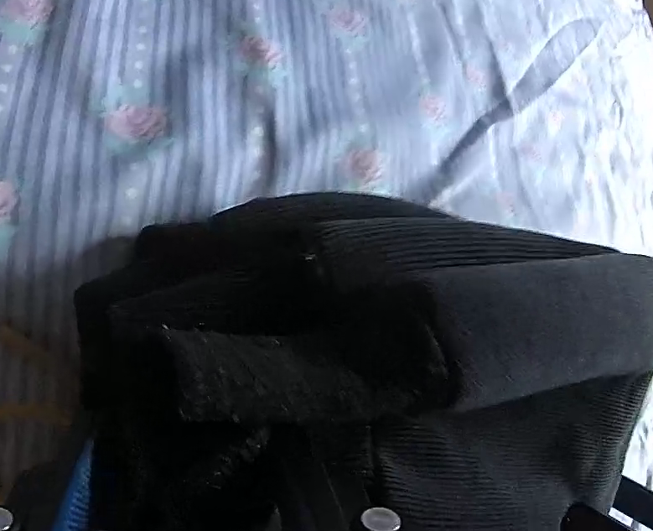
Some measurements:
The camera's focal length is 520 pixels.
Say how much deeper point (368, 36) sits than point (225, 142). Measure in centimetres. 6.5 centimetres
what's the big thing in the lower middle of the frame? folded black ribbed fabric
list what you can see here black ribbed fabric, striped floral sheet, gripper parts
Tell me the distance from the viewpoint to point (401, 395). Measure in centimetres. 11.0 centimetres
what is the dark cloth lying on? The dark cloth is lying on a striped floral sheet.
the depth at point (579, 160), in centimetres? 38.4 centimetres
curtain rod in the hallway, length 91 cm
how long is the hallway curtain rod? 91 cm
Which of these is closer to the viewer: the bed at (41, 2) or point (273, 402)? Point (273, 402)
